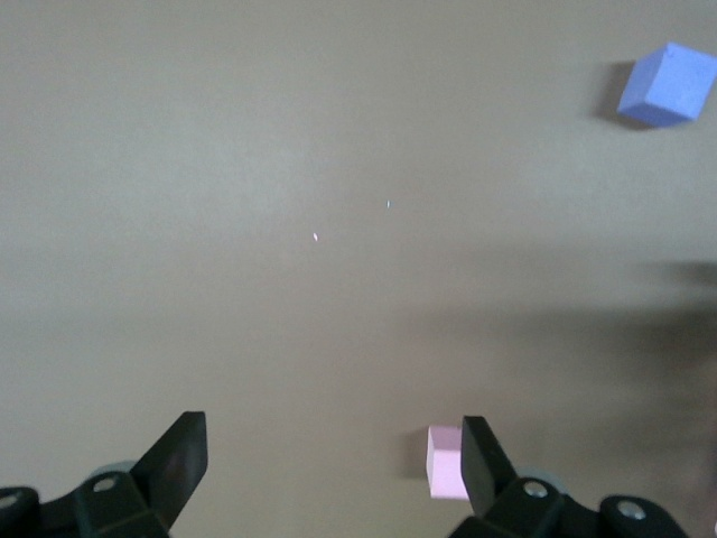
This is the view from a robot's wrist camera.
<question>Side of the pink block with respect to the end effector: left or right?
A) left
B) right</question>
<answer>B</answer>
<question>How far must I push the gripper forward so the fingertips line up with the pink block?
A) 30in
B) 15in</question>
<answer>B</answer>
